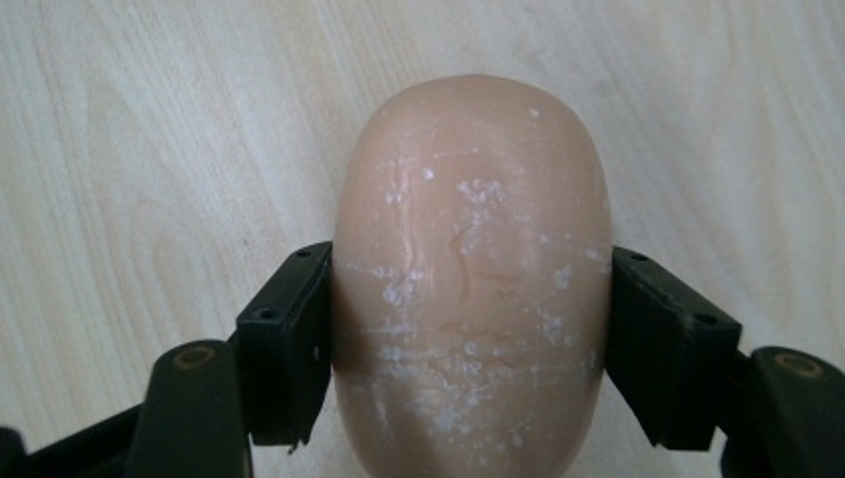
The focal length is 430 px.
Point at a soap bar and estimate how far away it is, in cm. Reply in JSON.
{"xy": [471, 259], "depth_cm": 7.2}
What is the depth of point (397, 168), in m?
0.08
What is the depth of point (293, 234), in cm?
13.1
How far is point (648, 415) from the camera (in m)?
0.07
